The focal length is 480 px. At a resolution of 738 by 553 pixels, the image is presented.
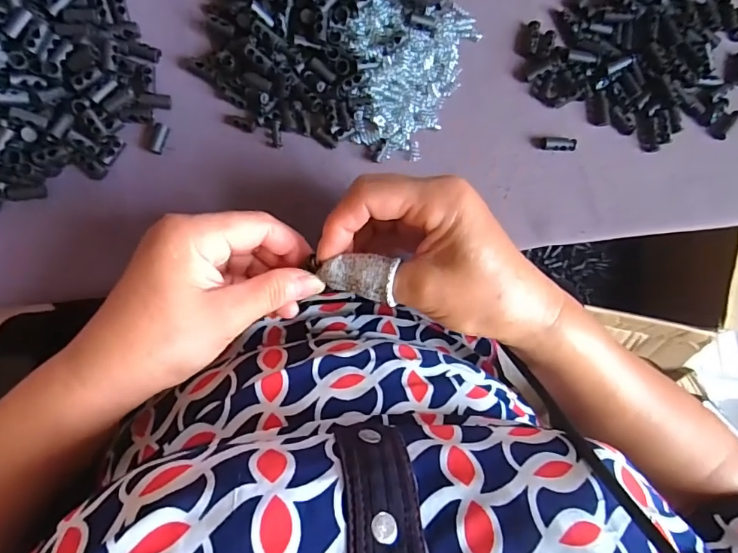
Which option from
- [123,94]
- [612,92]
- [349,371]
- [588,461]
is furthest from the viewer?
[612,92]

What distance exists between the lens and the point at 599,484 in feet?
0.663

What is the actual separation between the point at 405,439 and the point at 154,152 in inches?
9.03

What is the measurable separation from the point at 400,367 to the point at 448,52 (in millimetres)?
217

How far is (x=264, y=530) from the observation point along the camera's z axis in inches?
6.54

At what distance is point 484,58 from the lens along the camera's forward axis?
0.339m

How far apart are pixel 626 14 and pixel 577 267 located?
51.5 cm

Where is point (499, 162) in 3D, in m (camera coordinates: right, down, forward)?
(0.094, -0.082, 0.344)

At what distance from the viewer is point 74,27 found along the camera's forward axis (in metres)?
0.286

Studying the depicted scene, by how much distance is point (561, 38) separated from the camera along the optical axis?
1.128ft

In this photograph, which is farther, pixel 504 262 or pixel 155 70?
pixel 155 70

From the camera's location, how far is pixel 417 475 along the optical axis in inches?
7.74

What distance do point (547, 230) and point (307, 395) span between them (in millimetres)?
213

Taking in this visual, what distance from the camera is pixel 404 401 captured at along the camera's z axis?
25.3 centimetres

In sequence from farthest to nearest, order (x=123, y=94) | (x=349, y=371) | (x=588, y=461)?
(x=123, y=94), (x=349, y=371), (x=588, y=461)

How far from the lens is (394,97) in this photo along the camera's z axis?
31.6 cm

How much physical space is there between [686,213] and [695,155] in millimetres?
42

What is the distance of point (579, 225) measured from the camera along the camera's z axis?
34.8cm

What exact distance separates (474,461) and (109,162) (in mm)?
269

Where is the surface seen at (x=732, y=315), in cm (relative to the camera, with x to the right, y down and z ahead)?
(53.9, 5.7, 70.5)

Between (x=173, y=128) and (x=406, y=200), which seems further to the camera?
(x=173, y=128)

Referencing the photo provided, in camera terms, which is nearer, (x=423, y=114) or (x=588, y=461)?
(x=588, y=461)

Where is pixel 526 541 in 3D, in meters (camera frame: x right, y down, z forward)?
(0.060, 0.100, 0.180)
